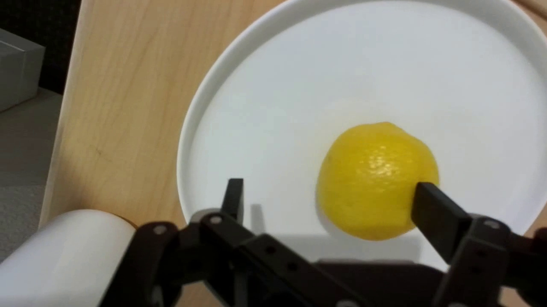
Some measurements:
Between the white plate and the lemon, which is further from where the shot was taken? white plate
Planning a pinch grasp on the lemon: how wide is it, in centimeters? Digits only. 5
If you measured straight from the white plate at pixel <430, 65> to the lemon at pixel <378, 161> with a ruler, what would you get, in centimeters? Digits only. 7
